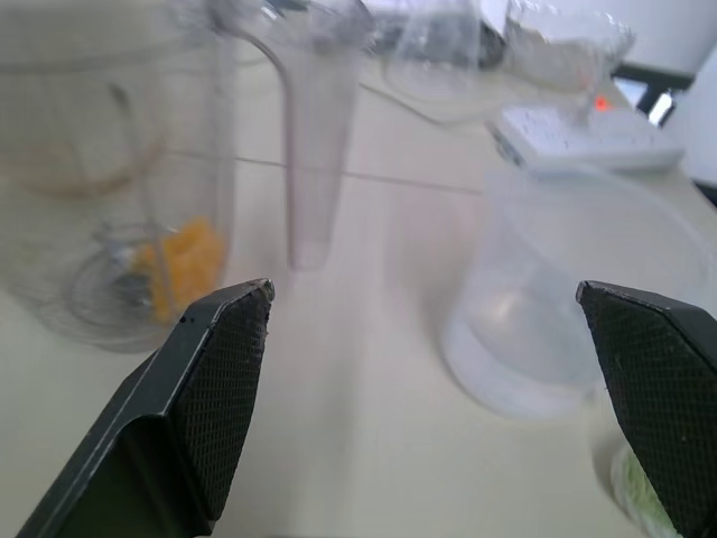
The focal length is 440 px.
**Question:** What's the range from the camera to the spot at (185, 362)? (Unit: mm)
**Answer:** It's about 63 mm away.

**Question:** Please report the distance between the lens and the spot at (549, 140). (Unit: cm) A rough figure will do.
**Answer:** 44 cm, roughly.

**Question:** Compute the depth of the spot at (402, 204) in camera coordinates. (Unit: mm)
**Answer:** It's roughly 361 mm from the lens.

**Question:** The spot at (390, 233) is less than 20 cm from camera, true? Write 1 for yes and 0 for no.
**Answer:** 0

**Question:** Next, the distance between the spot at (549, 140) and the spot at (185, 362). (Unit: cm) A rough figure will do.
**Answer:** Around 46 cm, point to point.

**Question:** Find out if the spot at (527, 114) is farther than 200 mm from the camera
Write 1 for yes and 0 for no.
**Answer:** 1

